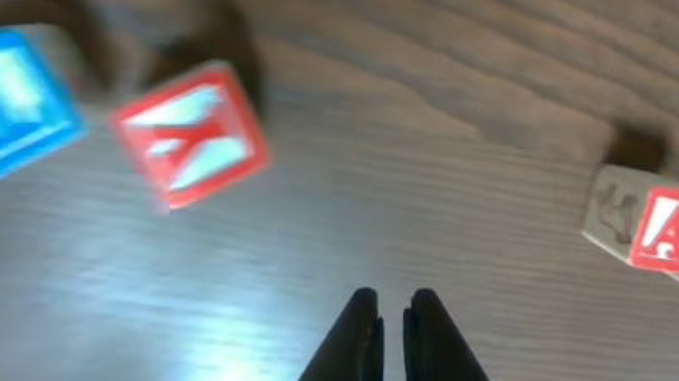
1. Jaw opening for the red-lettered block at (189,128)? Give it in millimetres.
About 32 mm across.
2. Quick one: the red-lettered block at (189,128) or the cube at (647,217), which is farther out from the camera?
The cube is more distant.
